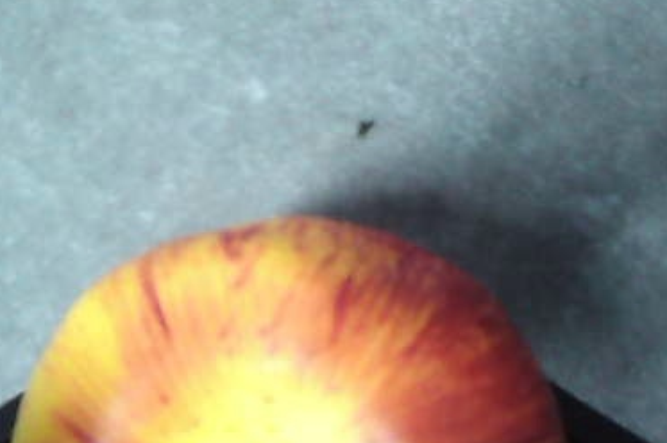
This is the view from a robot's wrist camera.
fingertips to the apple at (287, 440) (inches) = 1.8
